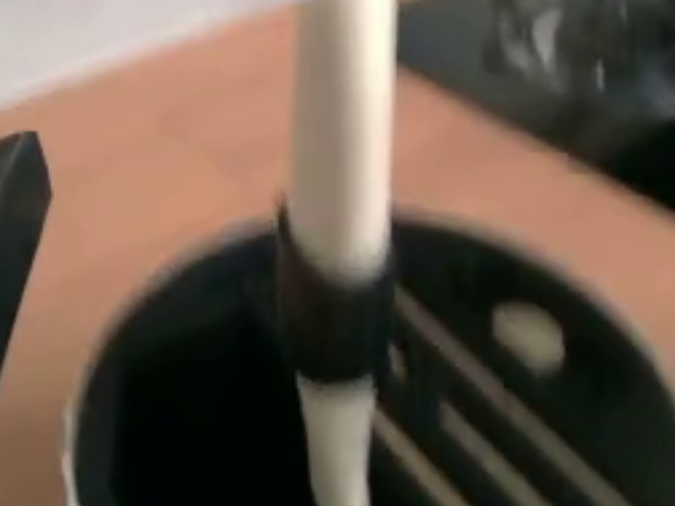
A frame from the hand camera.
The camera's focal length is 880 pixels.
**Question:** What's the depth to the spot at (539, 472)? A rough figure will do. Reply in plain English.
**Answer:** About 188 mm.

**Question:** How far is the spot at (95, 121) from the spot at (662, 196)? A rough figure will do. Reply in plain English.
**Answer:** That's roughly 419 mm.

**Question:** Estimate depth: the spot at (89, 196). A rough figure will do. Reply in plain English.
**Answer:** The camera is 579 mm from the spot at (89, 196).

